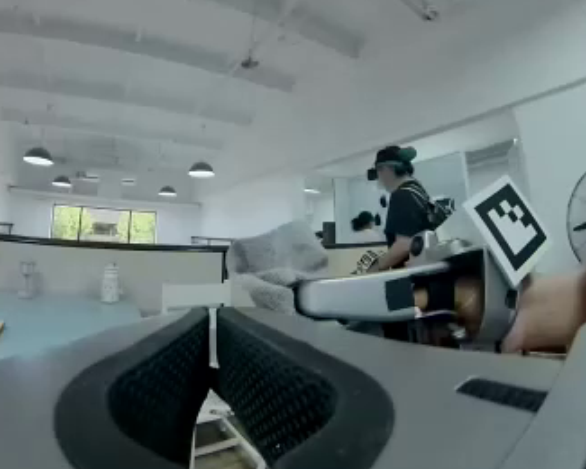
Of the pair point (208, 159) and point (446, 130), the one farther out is point (208, 159).
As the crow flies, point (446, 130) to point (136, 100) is 484 cm.
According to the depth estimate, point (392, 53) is 311 cm from the camera.
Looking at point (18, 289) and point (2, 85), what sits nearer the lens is point (18, 289).
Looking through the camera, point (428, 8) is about 235 cm away.
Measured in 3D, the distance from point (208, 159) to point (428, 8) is 533 cm.
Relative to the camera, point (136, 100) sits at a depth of 394 cm.
